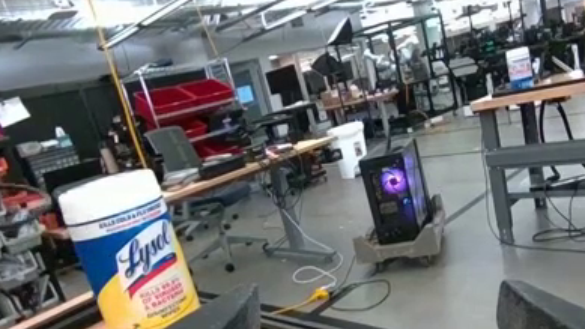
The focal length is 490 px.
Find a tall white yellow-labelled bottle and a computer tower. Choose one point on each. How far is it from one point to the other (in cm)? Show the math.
Tall white yellow-labelled bottle: pixel (115, 212), depth ≈ 50.3 cm
Computer tower: pixel (393, 175), depth ≈ 250.7 cm
Difference across the image ≈ 58.2 cm
Depth difference = 250.7 - 50.3 = 200.4 cm
Total distance = sqrt(difference across the image^2 + depth difference^2) = sqrt(58.2^2 + 200.4^2) = 208.7 cm
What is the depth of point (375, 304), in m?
2.334
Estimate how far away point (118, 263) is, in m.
0.510
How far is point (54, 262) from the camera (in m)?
2.184
